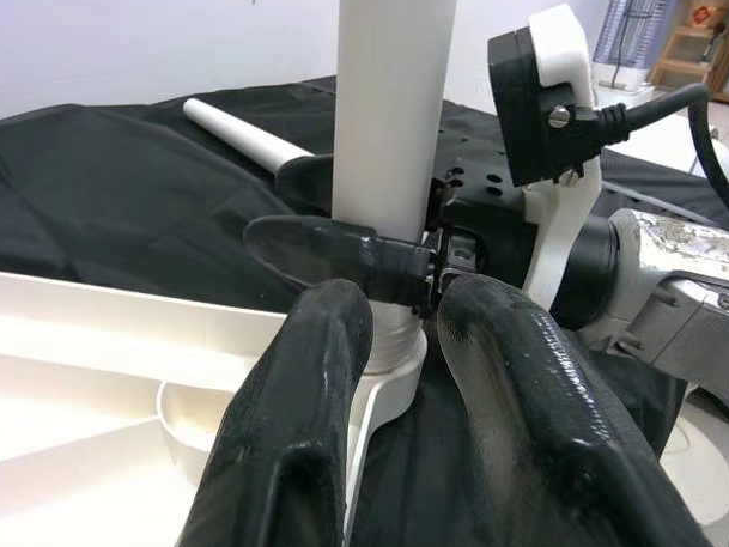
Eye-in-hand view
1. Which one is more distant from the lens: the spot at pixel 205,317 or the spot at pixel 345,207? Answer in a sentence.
The spot at pixel 205,317 is further.
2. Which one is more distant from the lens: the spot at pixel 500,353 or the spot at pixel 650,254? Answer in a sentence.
The spot at pixel 650,254 is further.
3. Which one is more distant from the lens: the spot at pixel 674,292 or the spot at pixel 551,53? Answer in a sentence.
The spot at pixel 674,292 is further.
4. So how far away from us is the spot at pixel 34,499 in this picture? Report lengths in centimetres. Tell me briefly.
Approximately 20.0 cm.
